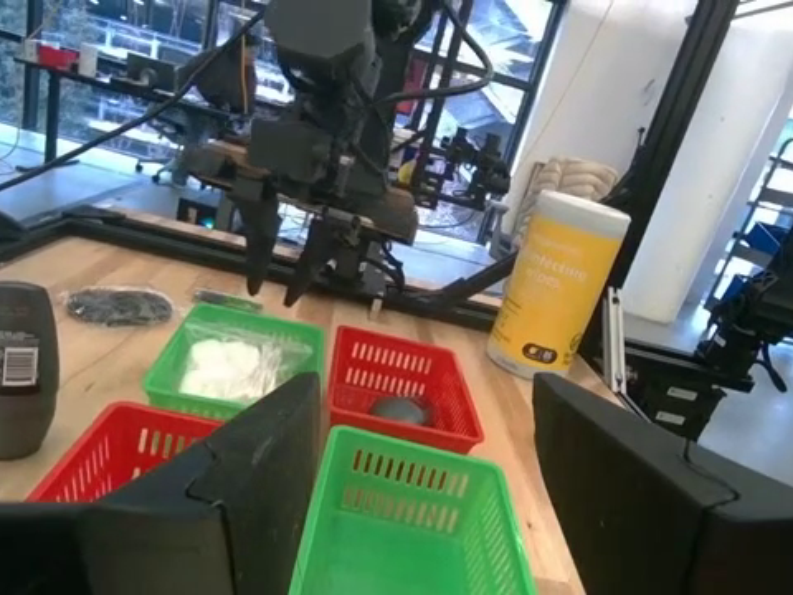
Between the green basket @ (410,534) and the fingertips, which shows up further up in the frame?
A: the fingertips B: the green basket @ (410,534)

A

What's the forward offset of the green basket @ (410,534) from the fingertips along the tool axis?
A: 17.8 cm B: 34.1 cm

A

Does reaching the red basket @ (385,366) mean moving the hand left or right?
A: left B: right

A

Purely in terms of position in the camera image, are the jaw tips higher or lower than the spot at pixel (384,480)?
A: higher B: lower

A

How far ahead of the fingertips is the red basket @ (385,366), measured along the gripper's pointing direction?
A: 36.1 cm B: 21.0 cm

A

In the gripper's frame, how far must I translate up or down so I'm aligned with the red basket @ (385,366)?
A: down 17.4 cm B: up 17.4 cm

A

